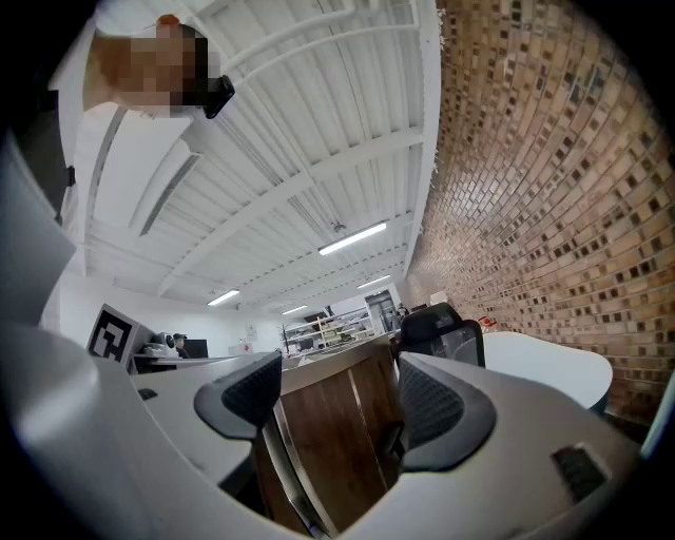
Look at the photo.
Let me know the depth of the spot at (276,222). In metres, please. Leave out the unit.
2.281
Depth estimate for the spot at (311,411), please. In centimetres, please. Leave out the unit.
46.2
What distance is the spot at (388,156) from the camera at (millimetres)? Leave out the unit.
1694
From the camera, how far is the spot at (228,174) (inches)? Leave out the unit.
53.0
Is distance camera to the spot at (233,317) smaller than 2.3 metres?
no
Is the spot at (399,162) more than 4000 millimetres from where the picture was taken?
no
